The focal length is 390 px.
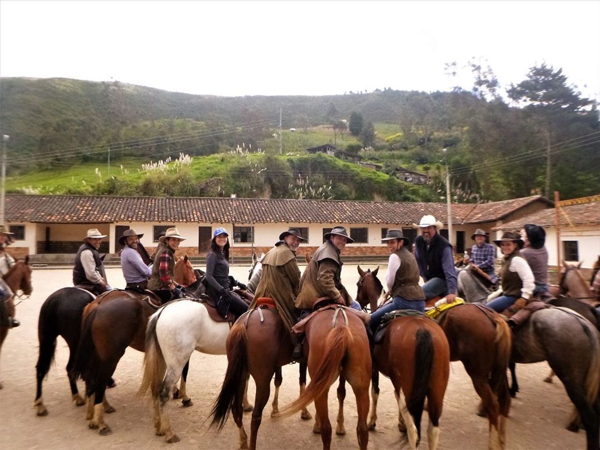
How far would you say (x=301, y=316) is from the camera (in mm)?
4242

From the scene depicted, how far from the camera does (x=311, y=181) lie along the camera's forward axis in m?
45.3

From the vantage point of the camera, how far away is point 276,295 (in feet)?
14.2

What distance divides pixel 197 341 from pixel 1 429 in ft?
7.55

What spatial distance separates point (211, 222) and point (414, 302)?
22.4 metres

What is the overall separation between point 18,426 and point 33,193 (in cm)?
3913

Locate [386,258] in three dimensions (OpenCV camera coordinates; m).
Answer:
(6.25, 2.45, 27.74)

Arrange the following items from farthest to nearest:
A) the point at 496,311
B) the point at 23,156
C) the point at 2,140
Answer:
the point at 23,156 > the point at 2,140 > the point at 496,311

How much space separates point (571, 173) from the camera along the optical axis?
30.3 m

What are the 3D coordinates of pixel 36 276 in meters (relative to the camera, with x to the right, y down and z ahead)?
(-12.06, 2.34, 17.63)

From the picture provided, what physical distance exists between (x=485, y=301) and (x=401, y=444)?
2.23 m

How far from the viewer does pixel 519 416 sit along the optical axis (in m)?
4.86

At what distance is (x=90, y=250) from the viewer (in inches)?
219

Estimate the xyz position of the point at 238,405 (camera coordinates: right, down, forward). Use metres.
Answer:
(-0.63, 1.84, 3.94)

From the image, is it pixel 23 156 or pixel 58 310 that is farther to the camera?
pixel 23 156

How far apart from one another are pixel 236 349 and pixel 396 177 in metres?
48.9

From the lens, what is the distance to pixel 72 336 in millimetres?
5080

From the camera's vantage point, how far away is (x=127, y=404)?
515 cm

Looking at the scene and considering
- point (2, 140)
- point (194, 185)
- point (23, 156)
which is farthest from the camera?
point (23, 156)

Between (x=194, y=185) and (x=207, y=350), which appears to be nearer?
(x=207, y=350)

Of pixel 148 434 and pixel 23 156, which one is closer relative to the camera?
pixel 148 434

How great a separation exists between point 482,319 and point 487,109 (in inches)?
1622

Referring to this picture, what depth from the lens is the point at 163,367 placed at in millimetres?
4544
